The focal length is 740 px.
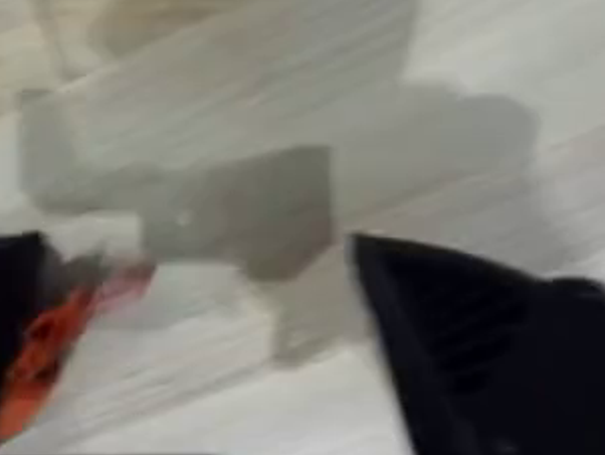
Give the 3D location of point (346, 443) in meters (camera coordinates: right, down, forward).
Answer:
(0.017, 0.088, 0.313)

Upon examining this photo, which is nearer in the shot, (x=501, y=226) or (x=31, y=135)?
(x=31, y=135)

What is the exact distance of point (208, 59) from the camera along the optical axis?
249 mm

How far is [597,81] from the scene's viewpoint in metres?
0.262

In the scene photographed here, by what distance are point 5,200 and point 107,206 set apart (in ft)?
0.127

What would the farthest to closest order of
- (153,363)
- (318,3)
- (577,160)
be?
(153,363), (577,160), (318,3)

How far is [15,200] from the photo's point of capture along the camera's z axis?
263 mm

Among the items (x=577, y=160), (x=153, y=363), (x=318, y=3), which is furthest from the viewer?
(x=153, y=363)

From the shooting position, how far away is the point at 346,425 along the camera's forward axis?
0.310m

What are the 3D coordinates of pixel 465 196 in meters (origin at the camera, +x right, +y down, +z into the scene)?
(0.057, -0.011, 0.275)

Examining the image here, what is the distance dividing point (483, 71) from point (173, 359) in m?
0.158

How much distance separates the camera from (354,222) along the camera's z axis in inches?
10.86

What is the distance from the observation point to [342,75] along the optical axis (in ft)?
0.835

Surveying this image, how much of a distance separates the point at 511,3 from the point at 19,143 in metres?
0.175

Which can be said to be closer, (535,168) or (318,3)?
(318,3)

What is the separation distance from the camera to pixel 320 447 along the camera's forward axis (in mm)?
313

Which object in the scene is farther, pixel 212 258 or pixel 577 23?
pixel 212 258

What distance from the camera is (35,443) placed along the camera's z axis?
1.000 feet

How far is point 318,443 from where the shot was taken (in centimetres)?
31.2

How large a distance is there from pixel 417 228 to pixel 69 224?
12.9cm

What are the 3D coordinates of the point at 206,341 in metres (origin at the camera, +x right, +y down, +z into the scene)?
(-0.038, 0.045, 0.291)

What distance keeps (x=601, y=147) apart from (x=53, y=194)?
19.5 cm

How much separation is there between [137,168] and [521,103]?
0.135m
